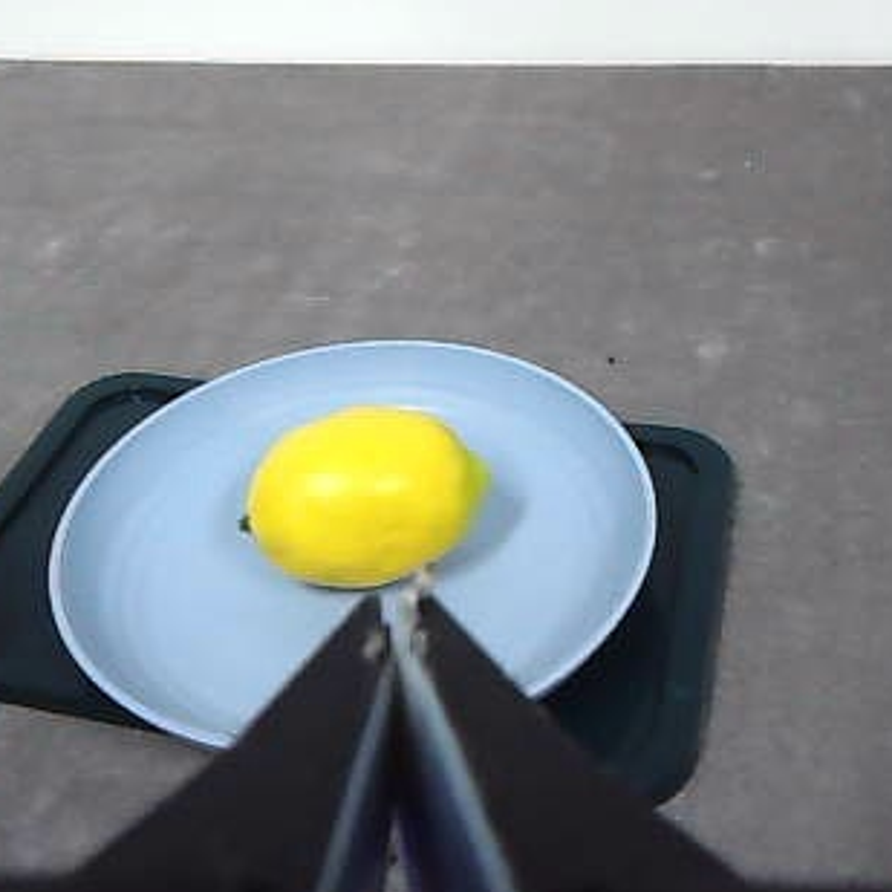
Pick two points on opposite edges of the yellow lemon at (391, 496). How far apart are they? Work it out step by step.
True span ≈ 7.7 cm
Edges: (246, 496), (480, 496)
Apparent span = 480 − 246 = 234 px
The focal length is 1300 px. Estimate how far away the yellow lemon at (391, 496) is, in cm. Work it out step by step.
Depth = focal length × true span ÷ apparent span = 1300 × 7.7 ÷ 234 = 42.8 cm
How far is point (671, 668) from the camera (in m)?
0.405
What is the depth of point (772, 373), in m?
0.530
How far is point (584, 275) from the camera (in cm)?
60.3
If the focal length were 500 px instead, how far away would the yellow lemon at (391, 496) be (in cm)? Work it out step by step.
Depth = focal length × true span ÷ apparent span = 500 × 7.7 ÷ 234 = 16.5 cm
